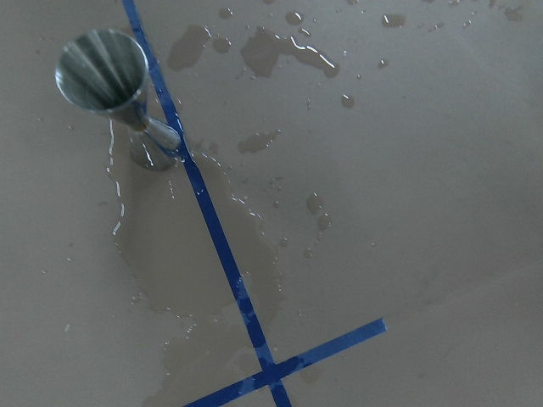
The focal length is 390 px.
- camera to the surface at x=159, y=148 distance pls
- 30.1 centimeters
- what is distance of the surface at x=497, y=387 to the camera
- 29.4 centimeters
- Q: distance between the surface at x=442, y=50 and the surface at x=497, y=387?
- 28.0 centimeters
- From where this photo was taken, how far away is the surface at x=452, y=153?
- 32.9 centimeters
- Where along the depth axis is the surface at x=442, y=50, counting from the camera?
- 34.7 centimeters
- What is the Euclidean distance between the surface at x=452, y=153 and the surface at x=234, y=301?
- 21.5 centimeters
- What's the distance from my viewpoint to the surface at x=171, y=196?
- 31.4 centimeters
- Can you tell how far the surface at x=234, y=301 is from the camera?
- 30.0 centimeters
